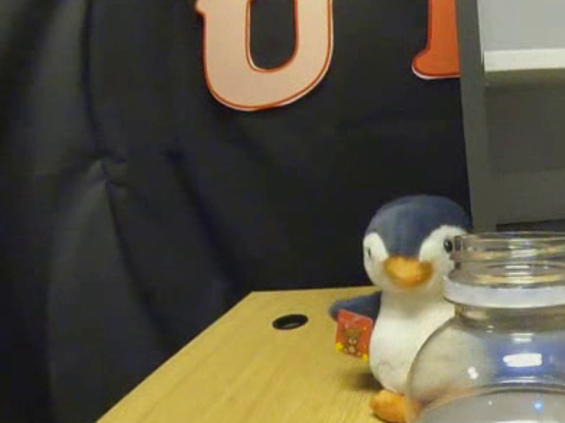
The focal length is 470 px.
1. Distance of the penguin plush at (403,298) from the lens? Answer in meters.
About 0.404 m.
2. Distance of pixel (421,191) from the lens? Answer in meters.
About 0.775 m.
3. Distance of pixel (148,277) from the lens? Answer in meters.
About 1.000 m.
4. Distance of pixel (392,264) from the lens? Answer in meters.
About 0.386 m.
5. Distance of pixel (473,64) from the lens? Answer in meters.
About 0.281 m.
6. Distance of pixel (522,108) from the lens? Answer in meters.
About 0.512 m.
